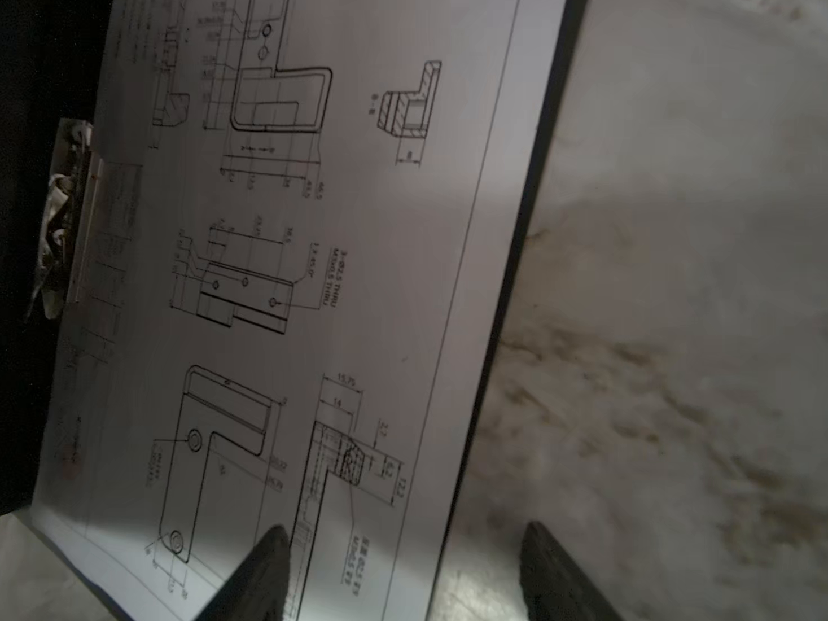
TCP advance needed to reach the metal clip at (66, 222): 12.3 centimetres.
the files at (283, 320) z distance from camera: 13.1 centimetres.
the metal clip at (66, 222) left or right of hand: Left.
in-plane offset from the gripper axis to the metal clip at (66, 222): 16.1 centimetres left, 4.8 centimetres up.
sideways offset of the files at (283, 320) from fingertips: 4.1 centimetres left.
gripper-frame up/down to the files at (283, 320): 3.0 centimetres up.
